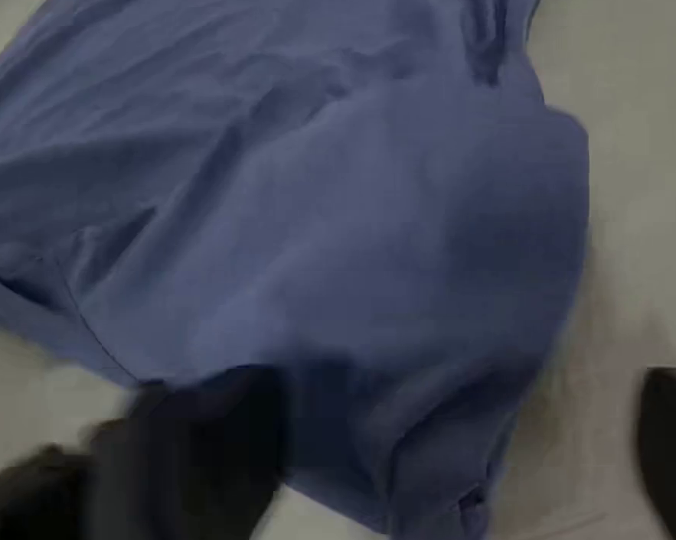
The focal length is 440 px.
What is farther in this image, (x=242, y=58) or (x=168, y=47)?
(x=168, y=47)

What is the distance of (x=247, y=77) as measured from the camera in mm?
297

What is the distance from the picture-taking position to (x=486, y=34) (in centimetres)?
19.9

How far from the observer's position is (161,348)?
8.82 inches

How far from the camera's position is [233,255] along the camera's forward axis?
0.229 meters

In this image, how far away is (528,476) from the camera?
12.1 cm

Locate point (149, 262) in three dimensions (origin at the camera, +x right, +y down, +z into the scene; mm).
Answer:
(-110, 0, 245)

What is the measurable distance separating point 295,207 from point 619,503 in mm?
191

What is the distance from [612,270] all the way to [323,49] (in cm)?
24.5

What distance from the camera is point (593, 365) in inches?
5.01

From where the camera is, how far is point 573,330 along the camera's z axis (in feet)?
0.441

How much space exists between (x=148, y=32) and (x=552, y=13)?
38.3 cm

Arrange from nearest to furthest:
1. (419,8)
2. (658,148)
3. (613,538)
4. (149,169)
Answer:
(613,538) < (658,148) < (419,8) < (149,169)

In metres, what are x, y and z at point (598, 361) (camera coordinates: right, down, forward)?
(0.084, 0.035, 0.127)

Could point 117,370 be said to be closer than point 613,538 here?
No

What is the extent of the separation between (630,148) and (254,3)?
1.116ft

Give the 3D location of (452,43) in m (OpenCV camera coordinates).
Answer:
(0.056, -0.119, 0.201)

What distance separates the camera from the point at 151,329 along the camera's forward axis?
0.754 feet

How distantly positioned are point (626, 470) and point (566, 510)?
0.023 m

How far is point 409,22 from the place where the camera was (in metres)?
0.256

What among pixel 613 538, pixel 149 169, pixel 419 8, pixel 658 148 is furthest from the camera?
pixel 149 169

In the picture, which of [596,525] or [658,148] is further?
[658,148]

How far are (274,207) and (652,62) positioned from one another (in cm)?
21.8
